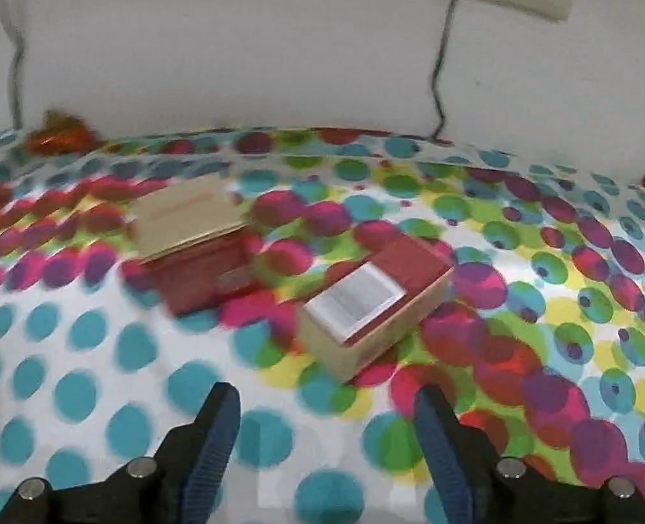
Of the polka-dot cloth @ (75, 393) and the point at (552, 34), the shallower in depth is the polka-dot cloth @ (75, 393).
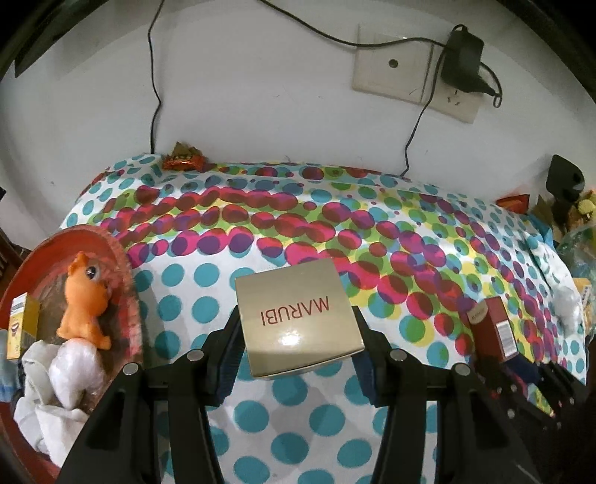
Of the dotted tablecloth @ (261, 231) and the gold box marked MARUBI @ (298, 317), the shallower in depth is the gold box marked MARUBI.
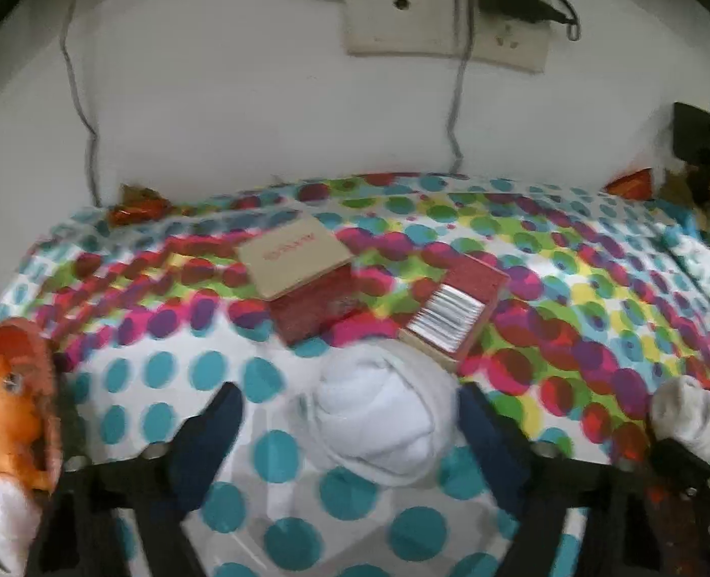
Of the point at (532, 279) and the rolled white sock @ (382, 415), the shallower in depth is the rolled white sock @ (382, 415).
